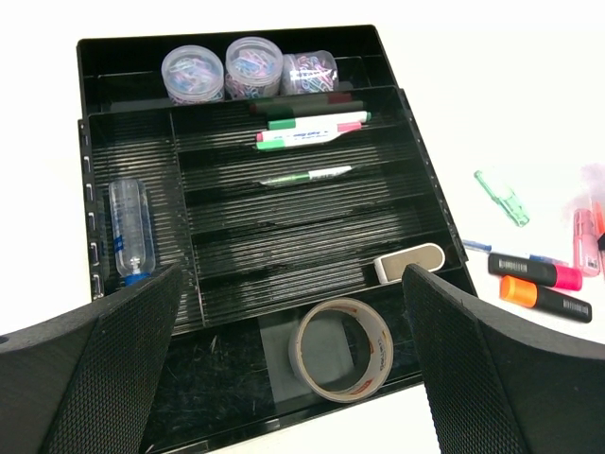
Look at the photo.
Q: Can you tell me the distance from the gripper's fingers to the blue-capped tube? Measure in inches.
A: Straight-line range from the fingertips to the blue-capped tube: 9.2 in.
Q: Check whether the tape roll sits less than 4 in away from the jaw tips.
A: no
